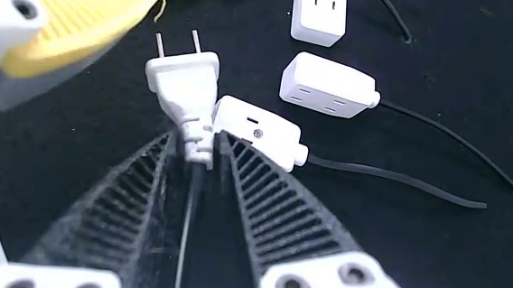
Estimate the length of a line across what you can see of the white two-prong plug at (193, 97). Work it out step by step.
Physical size ≈ 1.8 cm
Endpoints: (157, 95), (215, 99)
Size in pixels = sqrt((215 - 157)^2 + (99 - 95)^2) = 58 px
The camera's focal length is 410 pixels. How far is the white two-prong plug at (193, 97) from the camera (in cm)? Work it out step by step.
Depth = focal length * physical size / size in pixels = 410 * 1.8 / 58 = 12.7 cm
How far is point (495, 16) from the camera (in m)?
0.303
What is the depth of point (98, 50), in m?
0.103
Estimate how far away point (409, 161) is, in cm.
25.1
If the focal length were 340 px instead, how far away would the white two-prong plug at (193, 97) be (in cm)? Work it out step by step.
Depth = focal length * physical size / size in pixels = 340 * 1.8 / 58 = 10.6 cm
